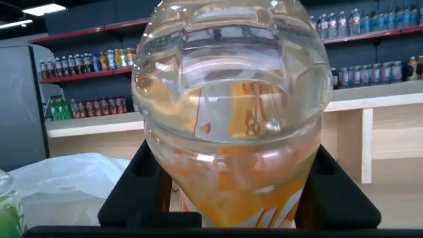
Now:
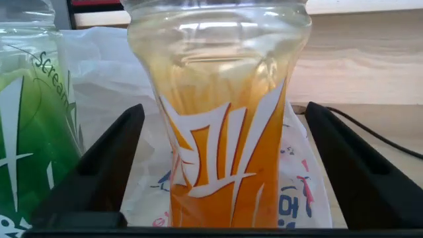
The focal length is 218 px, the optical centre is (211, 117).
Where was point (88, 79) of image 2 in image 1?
[40, 190]
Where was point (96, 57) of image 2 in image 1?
[46, 177]
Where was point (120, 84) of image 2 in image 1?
[61, 189]
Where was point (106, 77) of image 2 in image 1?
[52, 187]
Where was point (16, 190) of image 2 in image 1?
out of view
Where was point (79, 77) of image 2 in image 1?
[35, 190]
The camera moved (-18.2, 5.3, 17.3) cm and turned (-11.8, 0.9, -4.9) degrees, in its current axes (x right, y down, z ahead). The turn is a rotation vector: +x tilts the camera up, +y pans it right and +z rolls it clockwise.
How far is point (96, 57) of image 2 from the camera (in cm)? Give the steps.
Match in image 1: (46, 177)
Lens distortion: small
Without the rotation = (46, 177) rotated by (11.8, -0.9, 4.9) degrees = (43, 117)
Disparity in y = 117 - 57 = 60 px
Pixels from centre = 117 - 117 = 0 px
Depth = (focal length * move down - pixels from centre * move ahead) / disparity = (218 * 5.3 - 0 * 17.3) / 60 = (1155.4 - 0) / 60 = 1155.4 / 60 = 19.3 cm
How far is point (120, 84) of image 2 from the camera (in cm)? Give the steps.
Match in image 1: (61, 189)
Lens distortion: small
Without the rotation = (61, 189) rotated by (11.8, -0.9, 4.9) degrees = (58, 130)
Disparity in x = 58 - 120 = -62 px
Pixels from centre = 58 - 211 = -153 px
Depth = (focal length * move right - pixels from centre * move ahead) / disparity = (218 * (-18.2) - (-153) * 17.3) / (-62) = (-3967.6 - (-2646.9)) / (-62) = -1320.7 / (-62) = 21.3 cm
